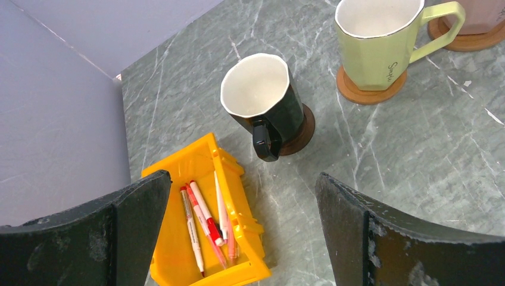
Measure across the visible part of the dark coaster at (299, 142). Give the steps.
True size ≈ 7.0 cm
Edges: (290, 154), (311, 111)
Apparent size = sqrt((311 - 290)^2 + (154 - 111)^2) = 48 px
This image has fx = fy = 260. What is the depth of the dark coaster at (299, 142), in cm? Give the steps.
Depth = focal length * true size / apparent size = 260 * 7.0 / 48 = 37.9 cm
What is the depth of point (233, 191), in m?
0.309
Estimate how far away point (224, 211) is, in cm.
35.8
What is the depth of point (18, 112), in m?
0.367
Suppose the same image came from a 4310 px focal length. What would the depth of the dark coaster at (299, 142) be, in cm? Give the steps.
Depth = focal length * true size / apparent size = 4310 * 7.0 / 48 = 628.5 cm
